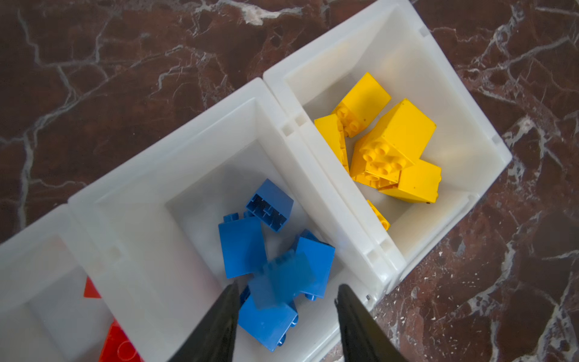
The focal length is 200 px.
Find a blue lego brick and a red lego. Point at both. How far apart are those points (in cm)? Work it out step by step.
Blue lego brick: pixel (270, 204), depth ≈ 15.2 cm
Red lego: pixel (89, 292), depth ≈ 15.4 cm
Offset in the image plane ≈ 15.1 cm
Depth offset = 15.4 - 15.2 = 0.2 cm
Distance = sqrt(offset in the image plane^2 + depth offset^2) = sqrt(15.1^2 + 0.2^2) = 15.1 cm
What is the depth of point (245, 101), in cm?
12.1
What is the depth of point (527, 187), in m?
0.241
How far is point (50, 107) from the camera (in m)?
0.178
